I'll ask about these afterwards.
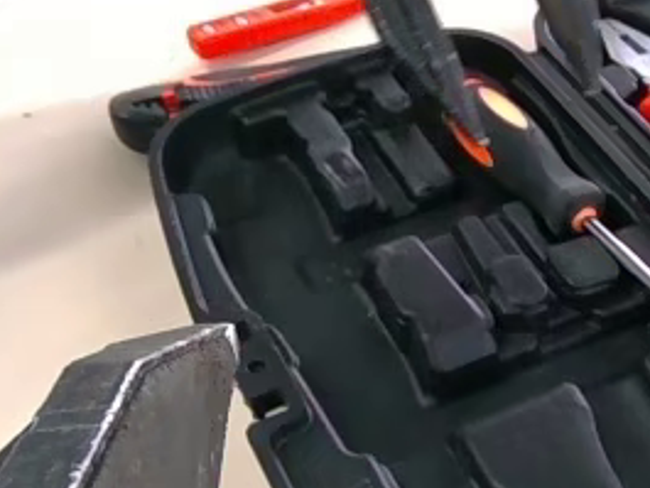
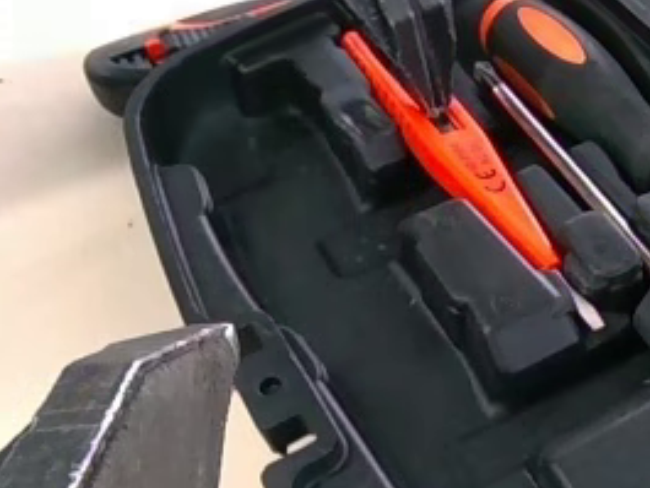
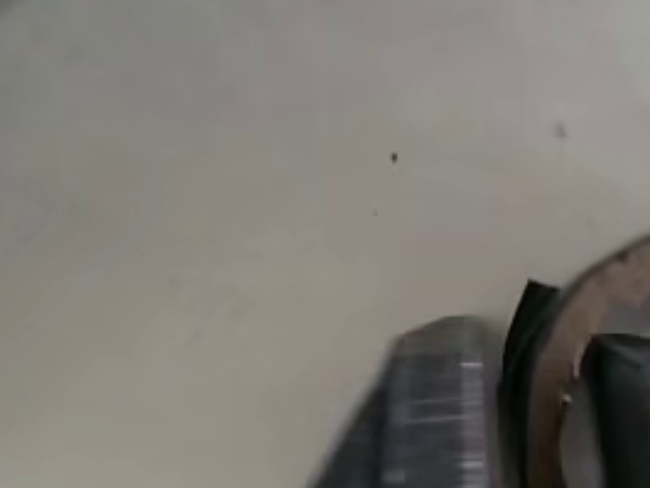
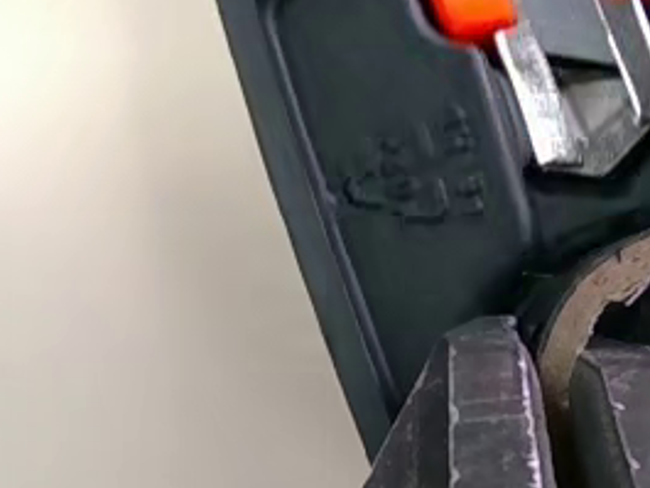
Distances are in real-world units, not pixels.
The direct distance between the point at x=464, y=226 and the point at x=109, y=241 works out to 2.0in.
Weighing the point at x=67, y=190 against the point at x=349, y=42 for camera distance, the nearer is the point at x=349, y=42.
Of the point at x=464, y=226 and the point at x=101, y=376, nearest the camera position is the point at x=464, y=226.
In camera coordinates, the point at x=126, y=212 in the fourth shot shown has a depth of 5.3in.
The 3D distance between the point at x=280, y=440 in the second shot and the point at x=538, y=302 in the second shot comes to 2.3in.
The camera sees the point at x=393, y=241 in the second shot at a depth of 9.3in.
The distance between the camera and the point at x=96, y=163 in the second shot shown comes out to 11.5in.
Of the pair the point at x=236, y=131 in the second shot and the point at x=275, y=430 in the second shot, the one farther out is the point at x=236, y=131 in the second shot.
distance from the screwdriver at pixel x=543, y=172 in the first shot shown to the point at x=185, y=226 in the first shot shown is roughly 4.2in
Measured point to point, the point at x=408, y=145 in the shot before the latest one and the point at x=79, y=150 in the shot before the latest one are 1.5in apart.
